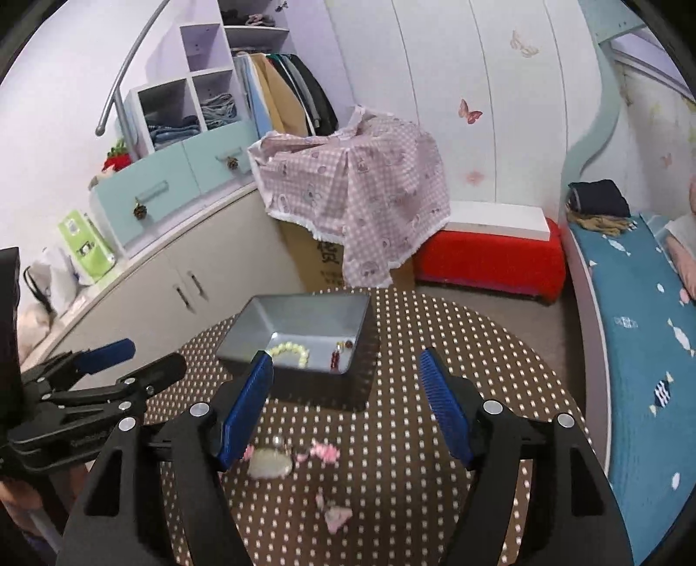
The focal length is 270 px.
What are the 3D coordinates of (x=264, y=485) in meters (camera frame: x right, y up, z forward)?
(-0.070, -0.172, 0.184)

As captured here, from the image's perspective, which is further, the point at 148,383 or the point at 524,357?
the point at 524,357

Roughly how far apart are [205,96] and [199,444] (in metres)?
1.38

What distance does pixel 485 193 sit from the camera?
1242 mm

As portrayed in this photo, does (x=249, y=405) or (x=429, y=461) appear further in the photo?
(x=429, y=461)

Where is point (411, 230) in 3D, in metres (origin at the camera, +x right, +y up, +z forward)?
(0.284, 0.247, 1.077)

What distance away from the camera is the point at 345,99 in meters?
1.22

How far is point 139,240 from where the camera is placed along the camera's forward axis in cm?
72.2

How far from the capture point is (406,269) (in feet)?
4.13

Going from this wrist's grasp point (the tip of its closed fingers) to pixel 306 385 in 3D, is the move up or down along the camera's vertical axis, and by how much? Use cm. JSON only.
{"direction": "down", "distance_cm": 4.6}

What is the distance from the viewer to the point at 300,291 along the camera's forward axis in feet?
4.35

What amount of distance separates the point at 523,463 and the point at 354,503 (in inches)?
5.50

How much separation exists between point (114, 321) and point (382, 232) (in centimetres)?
92.2

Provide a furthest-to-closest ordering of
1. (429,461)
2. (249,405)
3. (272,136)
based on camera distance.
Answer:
(272,136) > (429,461) > (249,405)

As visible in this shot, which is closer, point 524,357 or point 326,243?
point 524,357

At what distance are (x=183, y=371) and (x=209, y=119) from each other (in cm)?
114.9

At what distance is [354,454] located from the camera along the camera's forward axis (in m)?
0.20

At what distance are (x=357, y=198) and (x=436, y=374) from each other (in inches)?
29.99

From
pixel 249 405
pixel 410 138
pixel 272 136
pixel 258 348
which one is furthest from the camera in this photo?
pixel 410 138

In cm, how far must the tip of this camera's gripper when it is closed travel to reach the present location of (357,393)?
9.9

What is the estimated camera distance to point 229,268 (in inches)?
37.77

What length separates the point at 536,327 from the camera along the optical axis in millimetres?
1017

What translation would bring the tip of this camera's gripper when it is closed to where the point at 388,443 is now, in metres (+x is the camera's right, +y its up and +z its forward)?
(0.037, -0.093, 0.069)

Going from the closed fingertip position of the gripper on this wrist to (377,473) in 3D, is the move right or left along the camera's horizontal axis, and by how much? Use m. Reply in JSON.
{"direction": "right", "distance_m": 0.027}

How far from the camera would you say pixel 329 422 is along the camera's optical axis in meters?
0.23

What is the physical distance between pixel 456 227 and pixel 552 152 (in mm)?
692

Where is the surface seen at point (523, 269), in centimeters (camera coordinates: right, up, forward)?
(83.5, 9.6, 104.4)
